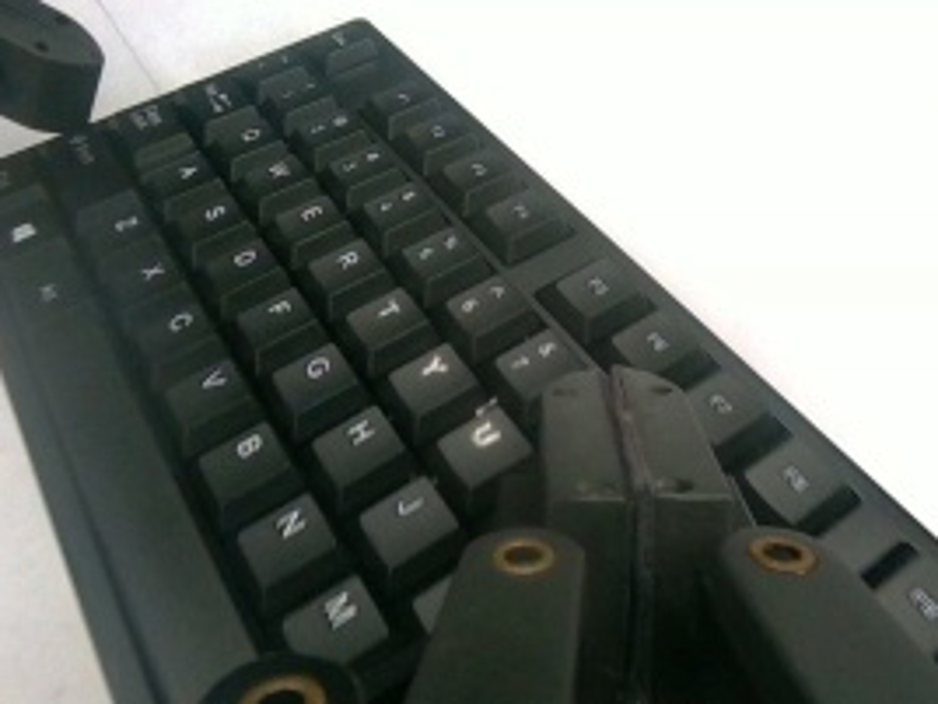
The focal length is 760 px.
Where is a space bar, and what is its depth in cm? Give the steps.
Position in the image: (180, 614)
Opposite edges: (95, 528), (176, 494)
Size in pixels = √((176 - 95)² + (528 - 494)²) = 88 px
Actual size ≈ 1.5 cm
Depth = focal length · actual size / size in pixels = 760 · 1.5 / 88 = 13.0 cm
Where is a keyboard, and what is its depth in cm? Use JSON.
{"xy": [295, 285], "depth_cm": 17.3}
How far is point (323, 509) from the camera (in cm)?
14.0
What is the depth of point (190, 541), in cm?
13.4
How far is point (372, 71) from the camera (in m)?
0.219
